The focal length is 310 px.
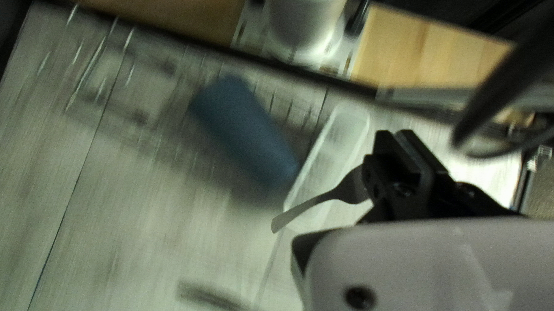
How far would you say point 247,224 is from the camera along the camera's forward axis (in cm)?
44.4

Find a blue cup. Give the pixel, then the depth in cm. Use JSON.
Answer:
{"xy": [248, 136], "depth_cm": 35.1}

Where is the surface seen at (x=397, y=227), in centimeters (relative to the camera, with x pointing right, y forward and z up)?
(3.4, 8.4, -2.0)

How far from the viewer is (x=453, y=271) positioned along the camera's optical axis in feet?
0.234

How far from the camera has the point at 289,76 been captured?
0.471 metres

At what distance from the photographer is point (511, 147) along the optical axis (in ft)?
1.475

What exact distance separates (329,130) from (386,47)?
6.32 inches

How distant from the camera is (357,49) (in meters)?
0.477

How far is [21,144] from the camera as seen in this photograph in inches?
17.74

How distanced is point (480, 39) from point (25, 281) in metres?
0.759

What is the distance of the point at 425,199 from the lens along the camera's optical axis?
120mm

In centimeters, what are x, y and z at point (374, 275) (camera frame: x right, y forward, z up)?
(2.3, 7.2, -2.8)

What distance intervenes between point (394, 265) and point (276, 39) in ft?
1.395

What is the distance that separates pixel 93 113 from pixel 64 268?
223mm

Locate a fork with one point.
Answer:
(323, 197)

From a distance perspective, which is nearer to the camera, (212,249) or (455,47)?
(212,249)

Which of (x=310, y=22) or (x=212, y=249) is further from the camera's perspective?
(x=212, y=249)

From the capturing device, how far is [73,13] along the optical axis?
1.551 feet

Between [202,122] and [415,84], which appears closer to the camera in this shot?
[202,122]
